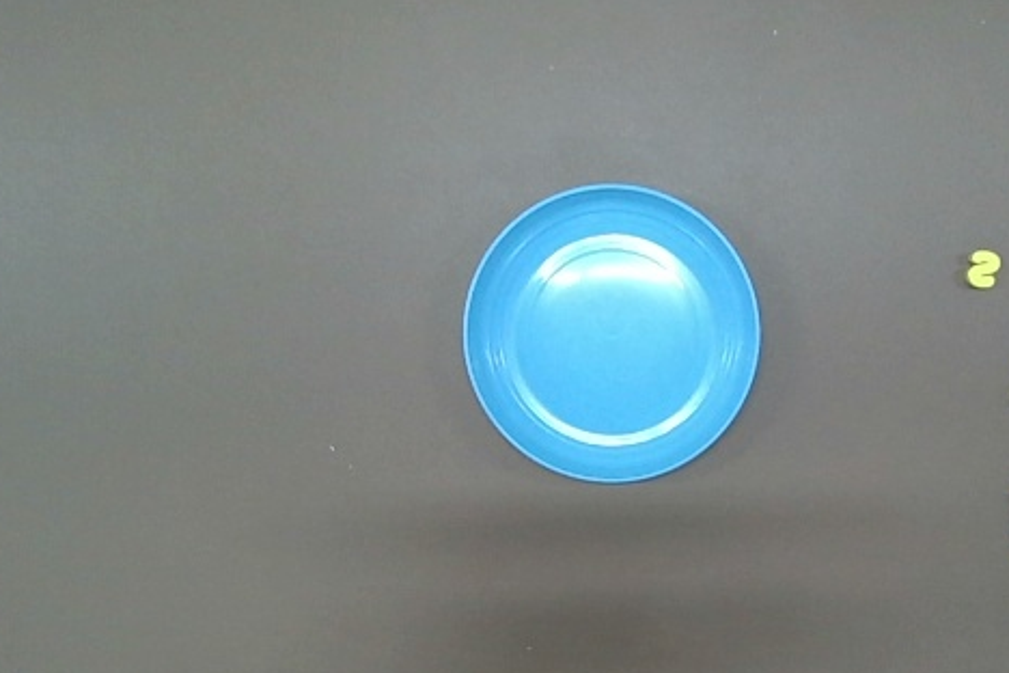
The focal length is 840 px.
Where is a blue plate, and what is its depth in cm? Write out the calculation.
Pixel: (611, 309)
Edges: (611, 186), (611, 482)
Size in pixels = 482 - 186 = 296 px
Real size ≈ 19.6 cm
Depth = focal length · real size / size in pixels = 840 · 19.6 / 296 = 55.6 cm
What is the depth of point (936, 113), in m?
0.56
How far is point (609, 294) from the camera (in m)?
0.57
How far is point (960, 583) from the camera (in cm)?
60.1
